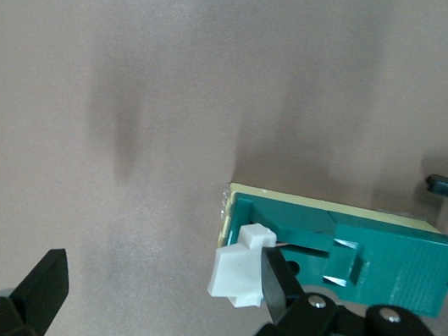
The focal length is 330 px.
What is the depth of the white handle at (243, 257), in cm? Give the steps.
True size ≈ 4.0 cm
Endpoints: (232, 305), (251, 224)
Size in the image = sqrt((251 - 232)^2 + (305 - 224)^2) = 83 px
Distance = focal length * true size / size in the image = 330 * 4.0 / 83 = 15.9 cm
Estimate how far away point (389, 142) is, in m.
0.187
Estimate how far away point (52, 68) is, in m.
0.190
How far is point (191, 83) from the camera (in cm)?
18.7
